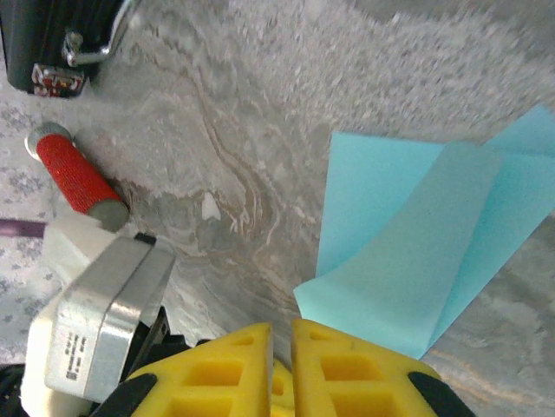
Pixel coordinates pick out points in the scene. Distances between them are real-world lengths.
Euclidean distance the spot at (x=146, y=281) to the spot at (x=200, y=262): 117 mm
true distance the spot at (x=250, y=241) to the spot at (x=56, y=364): 101 mm
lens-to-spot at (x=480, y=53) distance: 98 mm
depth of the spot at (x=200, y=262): 230 mm
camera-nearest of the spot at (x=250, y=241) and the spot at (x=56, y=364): The spot at (x=56, y=364)
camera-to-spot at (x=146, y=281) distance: 114 mm
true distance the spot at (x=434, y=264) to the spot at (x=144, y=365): 133 mm
